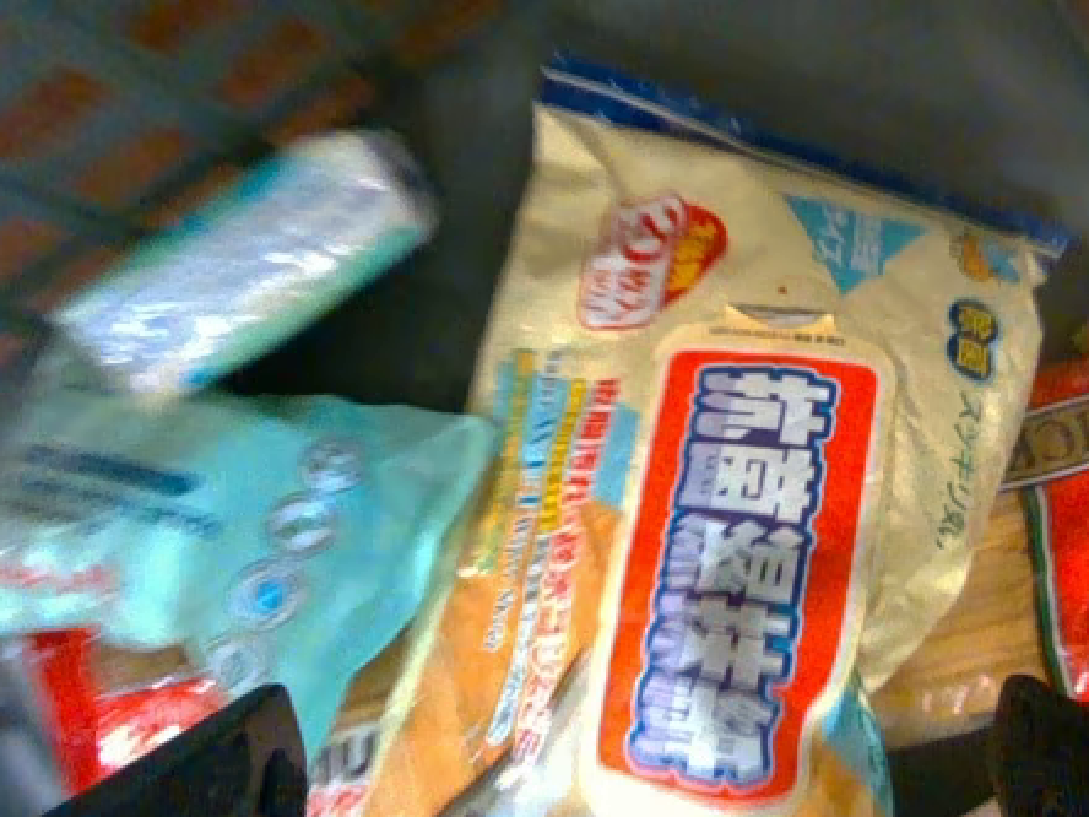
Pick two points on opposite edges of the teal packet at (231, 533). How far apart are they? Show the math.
Real span: about 10.5 cm
Edge pixels: (2, 465), (425, 591)
Apparent span = sqrt((425 - 2)^2 + (591 - 465)^2) = 441 px
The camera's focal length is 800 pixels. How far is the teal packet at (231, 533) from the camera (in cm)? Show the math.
Depth = focal length * real span / apparent span = 800 * 10.5 / 441 = 19.0 cm
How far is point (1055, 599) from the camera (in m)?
0.190
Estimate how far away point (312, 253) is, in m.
0.181
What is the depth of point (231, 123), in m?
0.176
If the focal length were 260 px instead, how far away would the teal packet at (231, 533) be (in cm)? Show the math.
Depth = focal length * real span / apparent span = 260 * 10.5 / 441 = 6.2 cm
